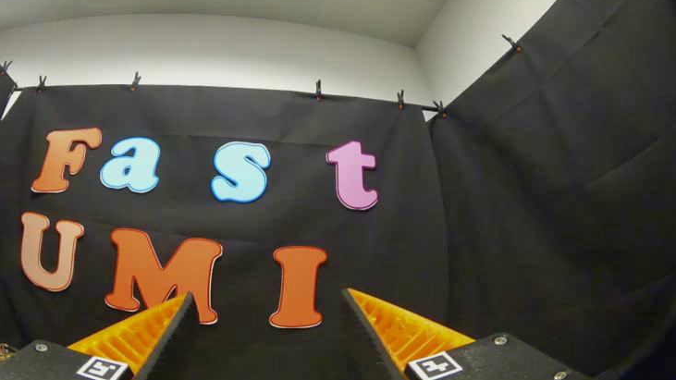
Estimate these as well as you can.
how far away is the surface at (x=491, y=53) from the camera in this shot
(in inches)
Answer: 44.9 in
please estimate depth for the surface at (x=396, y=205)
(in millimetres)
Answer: 774 mm
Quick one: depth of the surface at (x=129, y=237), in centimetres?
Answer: 53.4 cm
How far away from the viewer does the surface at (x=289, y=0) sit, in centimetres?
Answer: 144.2 cm
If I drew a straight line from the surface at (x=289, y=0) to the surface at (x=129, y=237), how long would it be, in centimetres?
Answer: 170.9 cm
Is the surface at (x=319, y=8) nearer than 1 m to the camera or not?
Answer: no
